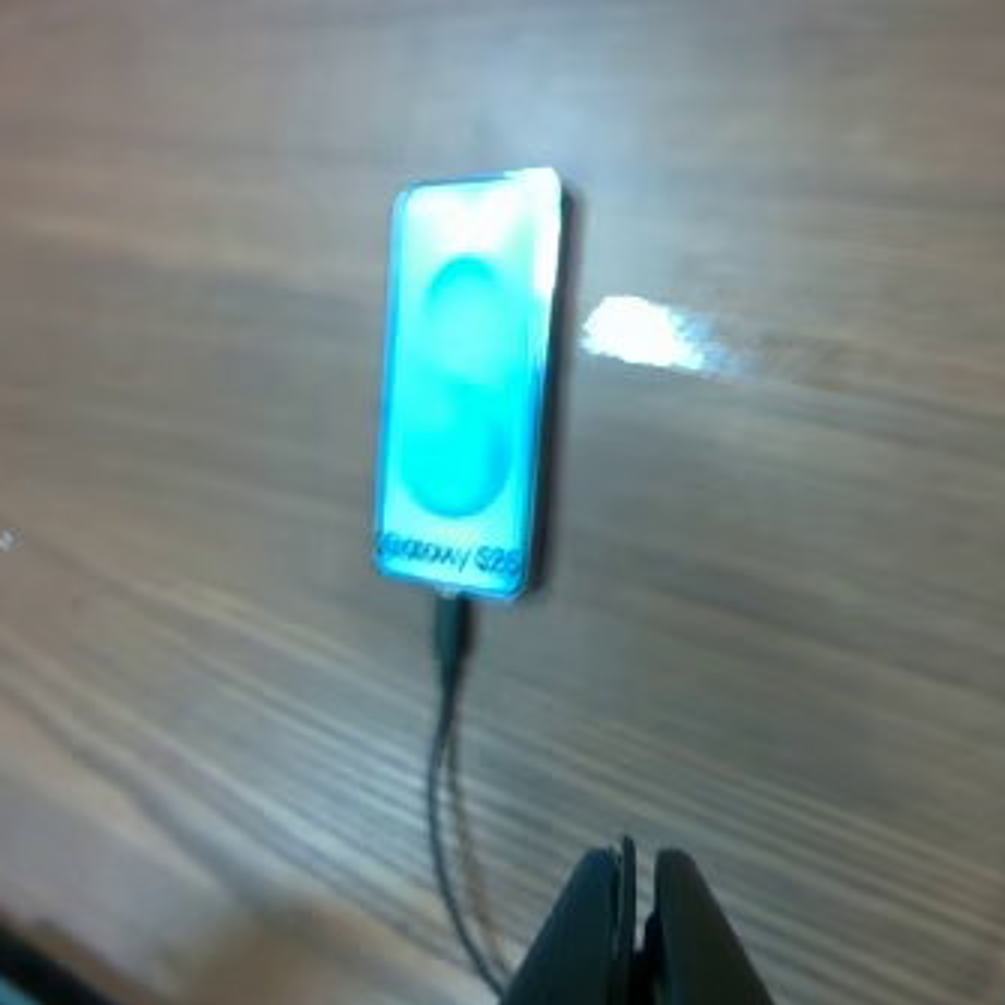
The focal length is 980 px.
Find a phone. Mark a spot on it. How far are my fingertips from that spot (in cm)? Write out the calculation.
Where the fingertips would meet: at (635, 895), depth ~ 9.5 cm
Phone: at (478, 226), depth ~ 34.1 cm
Ahead = object depth - fingertip depth = 34.1 - 9.5 = 24.6 cm
Right of the fingertips ~ -5.6 cm
Down from the fingertips ~ -14.4 cm
Straight-line distance = sqrt(ahead**2 + right**2 + down**2) = sqrt(24.6**2 + (-5.6)**2 + (-14.4)**2) = 29.0 cm
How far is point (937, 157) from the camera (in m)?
0.278
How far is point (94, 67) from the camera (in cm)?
44.7
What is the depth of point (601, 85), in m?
0.326
